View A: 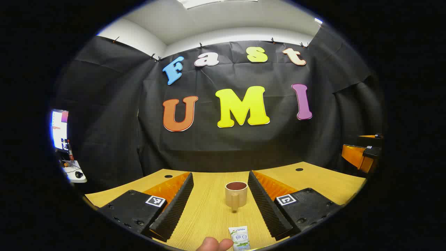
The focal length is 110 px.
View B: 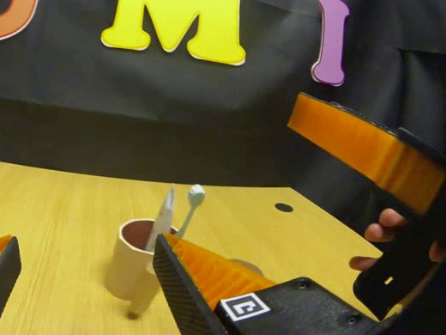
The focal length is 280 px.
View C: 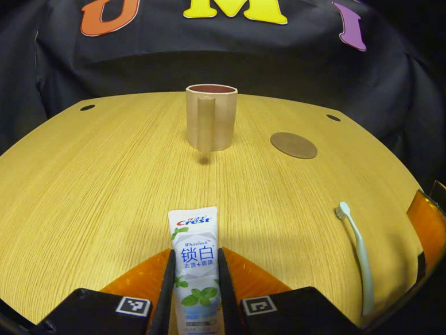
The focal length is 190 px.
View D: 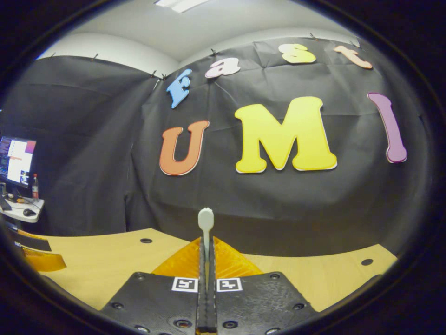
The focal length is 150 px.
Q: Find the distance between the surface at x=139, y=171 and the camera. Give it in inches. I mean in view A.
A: 24.7
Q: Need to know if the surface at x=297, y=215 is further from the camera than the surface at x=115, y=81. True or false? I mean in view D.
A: False.
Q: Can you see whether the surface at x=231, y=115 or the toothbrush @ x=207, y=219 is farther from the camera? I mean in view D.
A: surface at x=231, y=115
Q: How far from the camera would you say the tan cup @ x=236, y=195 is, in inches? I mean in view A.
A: 9.7
